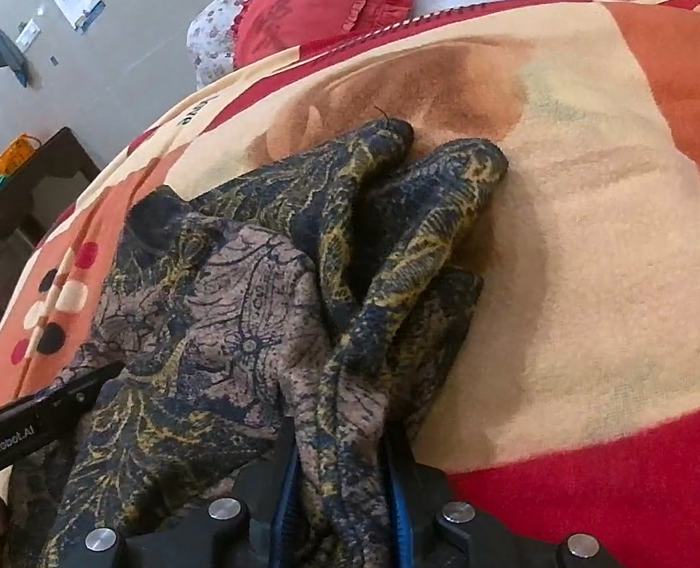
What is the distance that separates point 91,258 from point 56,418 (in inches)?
7.77

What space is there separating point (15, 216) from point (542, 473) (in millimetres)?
1978

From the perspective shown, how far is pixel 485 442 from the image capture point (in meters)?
0.096

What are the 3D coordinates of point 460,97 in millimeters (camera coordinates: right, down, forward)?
(46, -79, 156)

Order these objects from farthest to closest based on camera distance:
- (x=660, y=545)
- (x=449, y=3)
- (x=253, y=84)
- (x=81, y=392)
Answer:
(x=449, y=3), (x=253, y=84), (x=81, y=392), (x=660, y=545)

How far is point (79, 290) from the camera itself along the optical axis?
0.930 feet

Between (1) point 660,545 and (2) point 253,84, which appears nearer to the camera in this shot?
(1) point 660,545

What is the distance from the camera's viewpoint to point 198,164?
0.262 metres

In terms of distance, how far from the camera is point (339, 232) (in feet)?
0.402

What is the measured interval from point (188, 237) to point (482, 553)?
0.167m

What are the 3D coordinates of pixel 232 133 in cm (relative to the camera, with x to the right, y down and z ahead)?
(-7.8, -10.2, 25.5)

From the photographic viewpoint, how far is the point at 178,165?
0.914ft

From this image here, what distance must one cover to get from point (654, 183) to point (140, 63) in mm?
1572

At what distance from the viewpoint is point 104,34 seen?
1.097m

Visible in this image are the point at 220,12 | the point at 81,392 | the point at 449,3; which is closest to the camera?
the point at 81,392

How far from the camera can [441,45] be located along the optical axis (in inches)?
7.14

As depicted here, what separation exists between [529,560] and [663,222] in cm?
10.9

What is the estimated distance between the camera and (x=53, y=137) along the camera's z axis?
1366 millimetres

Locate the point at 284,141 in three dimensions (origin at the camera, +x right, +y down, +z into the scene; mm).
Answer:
(-36, -79, 215)

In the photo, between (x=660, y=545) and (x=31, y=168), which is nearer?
(x=660, y=545)

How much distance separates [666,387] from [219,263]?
0.516 feet

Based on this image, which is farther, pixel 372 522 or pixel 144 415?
pixel 144 415

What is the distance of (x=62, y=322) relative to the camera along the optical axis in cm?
26.6
